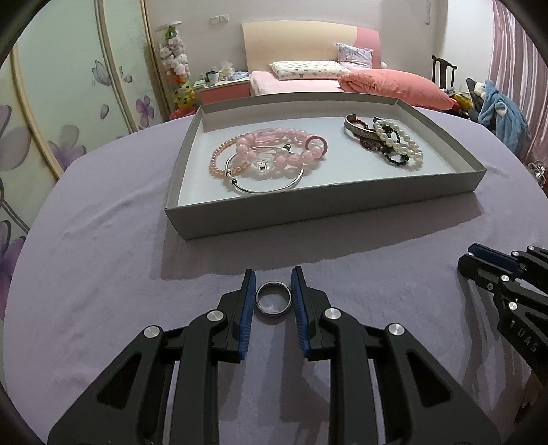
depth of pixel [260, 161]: 7.8 inches
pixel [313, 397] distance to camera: 3.2 inches
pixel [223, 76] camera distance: 59.9 inches
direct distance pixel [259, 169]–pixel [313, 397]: 7.2 inches
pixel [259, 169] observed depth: 7.6 inches
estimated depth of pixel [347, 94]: 10.3 inches
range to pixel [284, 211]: 5.5 inches
